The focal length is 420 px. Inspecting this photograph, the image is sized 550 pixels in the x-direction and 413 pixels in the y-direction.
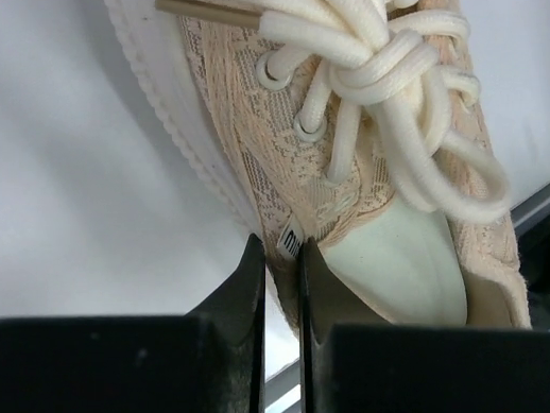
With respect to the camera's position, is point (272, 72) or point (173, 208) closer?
point (272, 72)

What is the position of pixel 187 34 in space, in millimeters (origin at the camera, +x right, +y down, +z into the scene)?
(-22, -44, 106)

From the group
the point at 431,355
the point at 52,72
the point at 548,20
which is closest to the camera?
the point at 431,355

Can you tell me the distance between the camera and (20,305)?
16.8cm

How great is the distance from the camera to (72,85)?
150 millimetres

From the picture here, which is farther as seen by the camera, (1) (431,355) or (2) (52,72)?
(2) (52,72)

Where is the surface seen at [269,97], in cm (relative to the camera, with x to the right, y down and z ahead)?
(-0.1, -2.8, 10.6)

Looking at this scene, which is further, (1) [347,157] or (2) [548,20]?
(2) [548,20]

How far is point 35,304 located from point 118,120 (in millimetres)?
81

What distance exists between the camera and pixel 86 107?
0.153 m

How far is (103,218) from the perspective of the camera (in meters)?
0.167

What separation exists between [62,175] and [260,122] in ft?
0.302

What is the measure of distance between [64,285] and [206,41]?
0.120m

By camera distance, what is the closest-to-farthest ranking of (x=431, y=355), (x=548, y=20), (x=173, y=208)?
(x=431, y=355) → (x=173, y=208) → (x=548, y=20)

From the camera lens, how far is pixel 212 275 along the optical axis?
0.189m

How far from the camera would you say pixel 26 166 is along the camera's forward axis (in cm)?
15.4

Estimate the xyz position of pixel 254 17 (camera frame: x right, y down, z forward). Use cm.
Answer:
(-0.5, -4.1, 9.0)

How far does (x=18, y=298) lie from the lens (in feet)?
0.549

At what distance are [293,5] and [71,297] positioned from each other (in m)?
0.145

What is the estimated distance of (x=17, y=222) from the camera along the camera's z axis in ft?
0.520

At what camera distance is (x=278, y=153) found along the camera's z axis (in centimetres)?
10.9

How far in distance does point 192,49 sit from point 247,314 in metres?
0.068
